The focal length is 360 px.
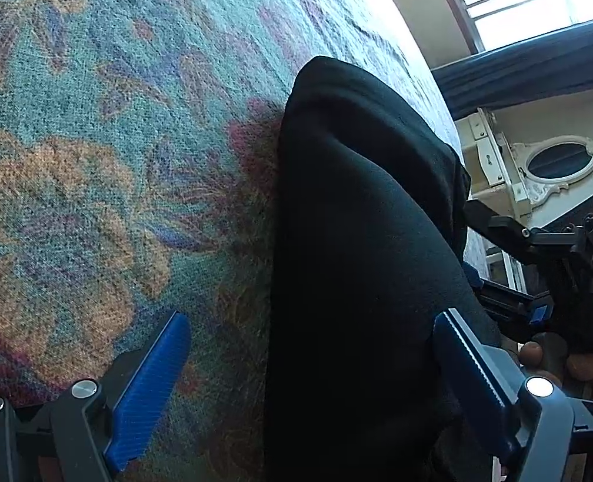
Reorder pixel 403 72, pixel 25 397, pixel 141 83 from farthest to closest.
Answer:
pixel 403 72, pixel 141 83, pixel 25 397

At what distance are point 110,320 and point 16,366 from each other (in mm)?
38

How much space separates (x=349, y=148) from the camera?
0.584 ft

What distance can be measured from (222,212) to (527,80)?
3716 millimetres

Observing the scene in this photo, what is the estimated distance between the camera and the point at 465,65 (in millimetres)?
2802

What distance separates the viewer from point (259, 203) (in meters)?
0.191

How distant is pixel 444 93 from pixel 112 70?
139.85 inches

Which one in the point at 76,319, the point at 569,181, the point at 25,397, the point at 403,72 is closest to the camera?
the point at 25,397

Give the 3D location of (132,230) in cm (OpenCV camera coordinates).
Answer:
(-6.0, -0.3, 12.3)

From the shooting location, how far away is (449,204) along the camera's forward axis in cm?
20.9

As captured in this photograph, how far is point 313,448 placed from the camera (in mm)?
116

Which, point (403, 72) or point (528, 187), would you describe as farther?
point (528, 187)

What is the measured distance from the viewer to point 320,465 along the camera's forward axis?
0.372ft

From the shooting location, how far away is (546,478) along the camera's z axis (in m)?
0.043

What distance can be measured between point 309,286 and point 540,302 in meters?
0.205

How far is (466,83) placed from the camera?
2.913 m

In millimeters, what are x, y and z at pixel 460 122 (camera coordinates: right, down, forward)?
(1606, -1150, 3143)

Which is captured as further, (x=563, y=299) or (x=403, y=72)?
(x=403, y=72)

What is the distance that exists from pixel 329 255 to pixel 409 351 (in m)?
0.048

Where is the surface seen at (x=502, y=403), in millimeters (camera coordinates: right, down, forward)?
(50, 41, 72)

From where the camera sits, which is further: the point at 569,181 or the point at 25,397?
the point at 569,181

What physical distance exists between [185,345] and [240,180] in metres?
0.095

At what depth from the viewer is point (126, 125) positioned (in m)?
0.129
